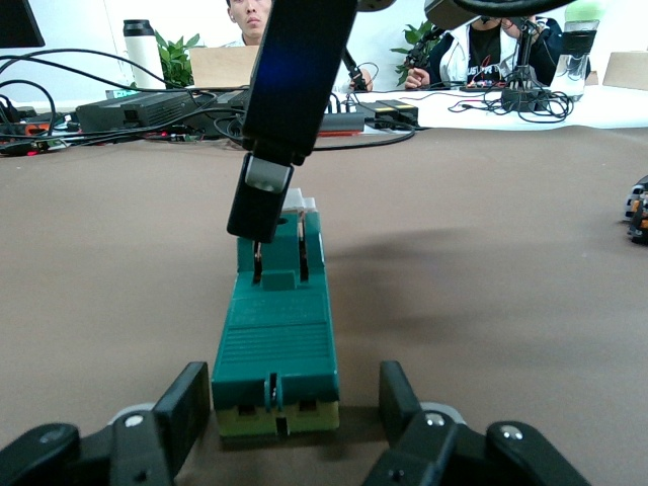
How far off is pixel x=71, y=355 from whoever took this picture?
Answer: 18.8 cm
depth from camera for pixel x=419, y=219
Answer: 32.1 cm
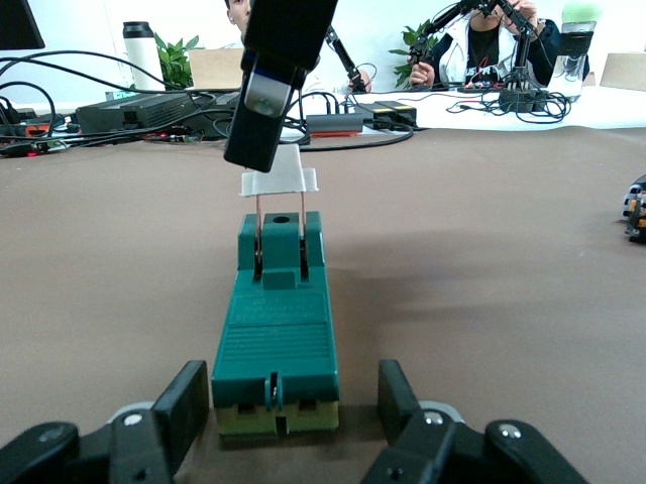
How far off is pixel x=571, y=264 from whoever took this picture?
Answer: 24.4 cm
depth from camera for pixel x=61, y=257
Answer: 28.1 cm
